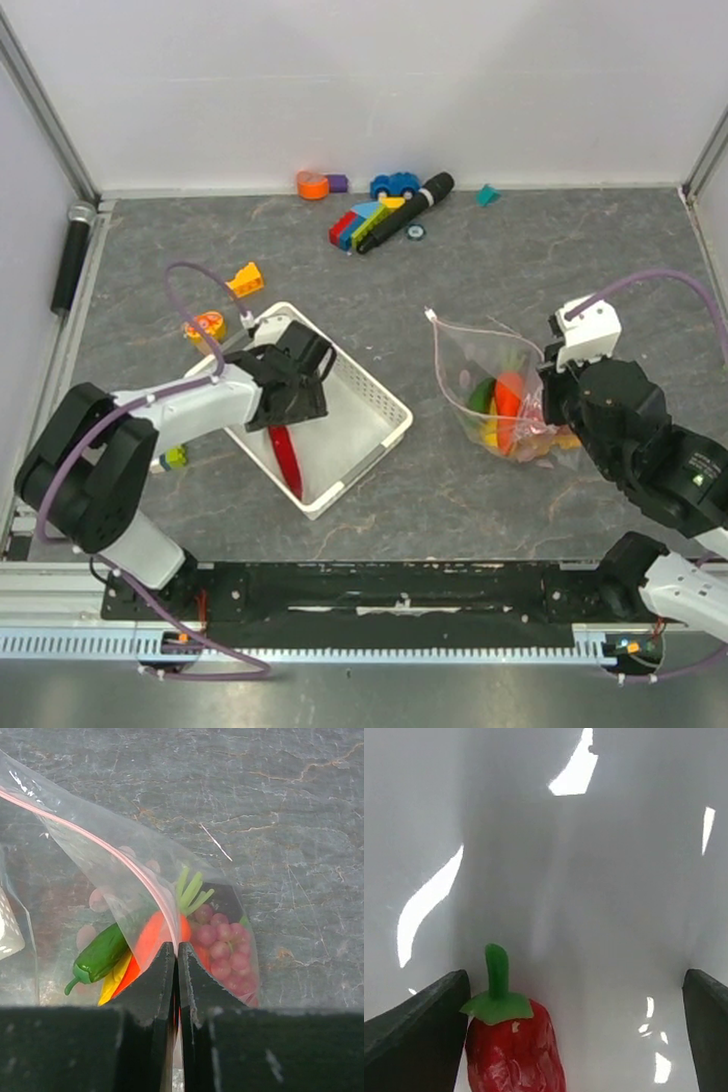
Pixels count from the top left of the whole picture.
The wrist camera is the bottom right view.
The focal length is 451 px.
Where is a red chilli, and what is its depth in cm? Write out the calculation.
Pixel: (519, 1091)
Edge pixels: (466, 1068), (558, 1055)
Span in pixels = sqrt((558 - 466)^2 + (1068 - 1055)^2) = 93 px
Actual span ≈ 2.7 cm
Depth = focal length * actual span / span in pixels = 451 * 2.7 / 93 = 13.1 cm
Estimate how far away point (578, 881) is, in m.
0.139
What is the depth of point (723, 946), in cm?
14.7
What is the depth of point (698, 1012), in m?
0.130
